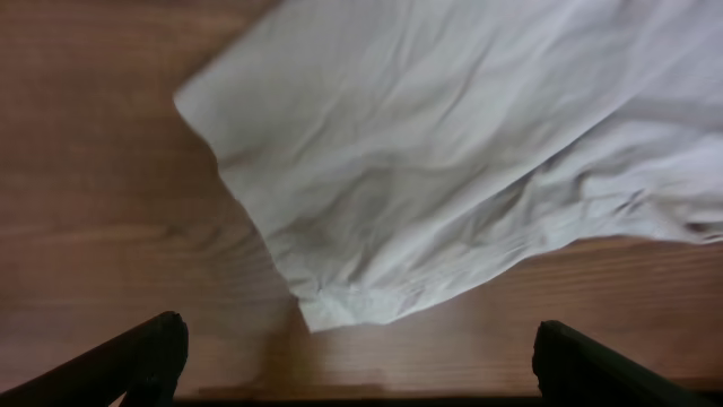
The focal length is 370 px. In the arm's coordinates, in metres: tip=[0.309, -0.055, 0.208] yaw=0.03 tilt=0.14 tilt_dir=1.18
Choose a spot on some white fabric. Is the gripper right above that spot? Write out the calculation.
White fabric: at (443, 136)
Going straight down, the gripper lands at: (347, 161)
Error right in the image ≈ 0.075 m
Error up in the image ≈ 0.021 m
Image right, in the arm's axes = (cos(yaw), sin(yaw)) = (cos(0.03), sin(0.03)) = (1.000, 0.030)
Image up, in the arm's axes = (-sin(yaw), cos(yaw)) = (-0.030, 1.000)
Move = error right × image right + error up × image up = 0.075 × (1.000, 0.030) + 0.021 × (-0.030, 1.000) = (0.074, 0.023) m
New position = tip + move = (0.309, -0.055) + (0.074, 0.023) = (0.383, -0.032) m
Length of the move = √(0.074² + 0.023²) = 0.077 m
Lined up (within 0.02 m)? 0.077 ≥ 0.02, so no
